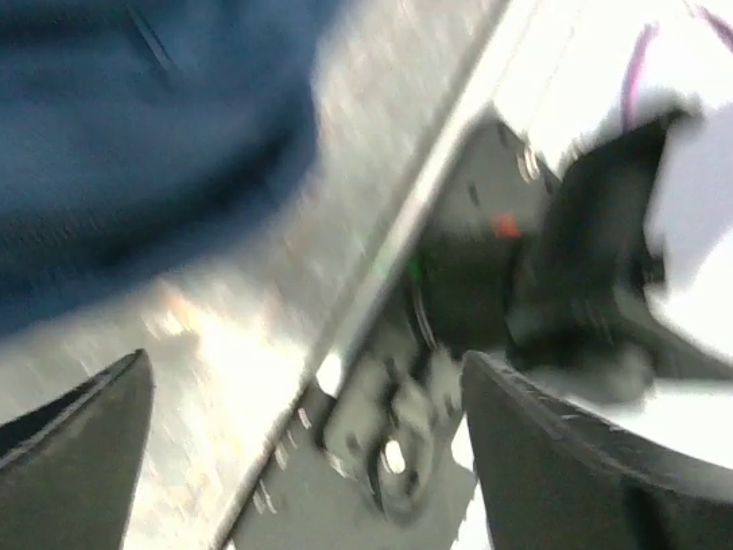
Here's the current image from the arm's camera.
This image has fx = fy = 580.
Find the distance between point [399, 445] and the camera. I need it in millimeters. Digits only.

281

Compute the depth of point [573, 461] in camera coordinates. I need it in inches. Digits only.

3.5

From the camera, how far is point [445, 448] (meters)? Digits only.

0.297

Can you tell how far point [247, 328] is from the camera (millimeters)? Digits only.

246

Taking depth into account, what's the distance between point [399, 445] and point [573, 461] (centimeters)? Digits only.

20.1

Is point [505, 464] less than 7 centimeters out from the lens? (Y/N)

N

